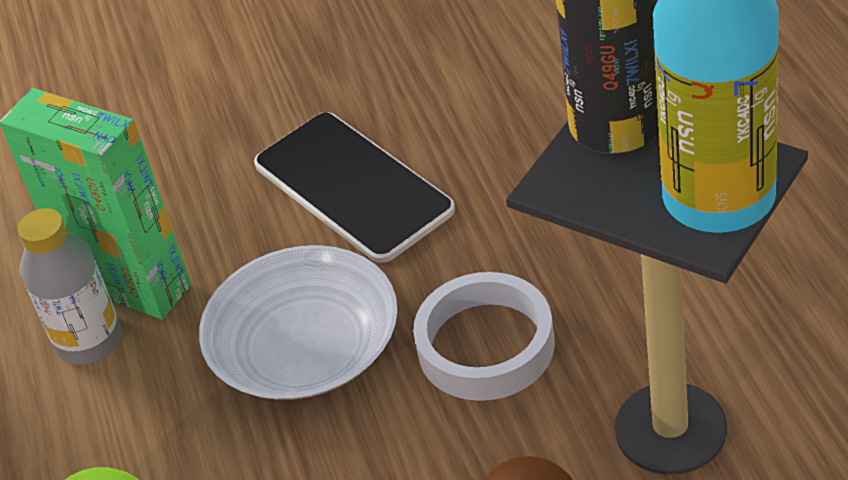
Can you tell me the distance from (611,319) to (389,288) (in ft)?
0.51

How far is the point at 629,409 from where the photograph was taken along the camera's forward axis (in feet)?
3.71

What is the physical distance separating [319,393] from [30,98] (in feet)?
0.92

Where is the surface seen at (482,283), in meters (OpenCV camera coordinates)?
(0.040, 0.030, 1.205)

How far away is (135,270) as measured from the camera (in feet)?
4.00

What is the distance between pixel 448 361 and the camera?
1159 millimetres

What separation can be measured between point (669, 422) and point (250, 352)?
0.987 feet

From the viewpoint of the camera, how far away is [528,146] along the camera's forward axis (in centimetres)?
132.5

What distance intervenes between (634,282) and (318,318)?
0.732ft

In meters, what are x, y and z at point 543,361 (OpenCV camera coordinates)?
(0.080, 0.081, 1.166)

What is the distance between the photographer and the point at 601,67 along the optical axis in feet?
3.02

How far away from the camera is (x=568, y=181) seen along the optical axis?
3.159 feet

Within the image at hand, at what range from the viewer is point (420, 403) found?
1.17 metres

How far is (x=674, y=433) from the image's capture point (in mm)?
1108

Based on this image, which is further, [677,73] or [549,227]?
[549,227]

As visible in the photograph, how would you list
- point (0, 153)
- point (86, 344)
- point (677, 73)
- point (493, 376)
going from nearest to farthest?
point (677, 73) < point (493, 376) < point (86, 344) < point (0, 153)

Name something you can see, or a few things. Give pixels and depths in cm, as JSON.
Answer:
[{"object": "bottle", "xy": [67, 289], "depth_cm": 118.0}]

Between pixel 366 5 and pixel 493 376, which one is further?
pixel 366 5
